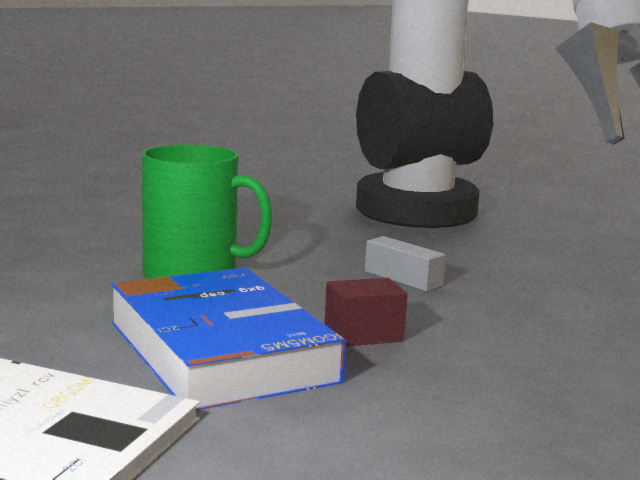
- Which object lies further away from the lens, pixel x=231, y=60 or the block at x=405, y=263? Reply in plain English.
- Looks like pixel x=231, y=60.
- how far behind the mug at x=195, y=210, depth-wise, is pixel x=512, y=145, in cm? Roughly is fine. Reply in plain English.
- Around 76 centimeters, I think.
- camera to pixel x=550, y=23 distance pls
Use cm. Roughly is fine. Reply in plain English.
- 502 centimeters.
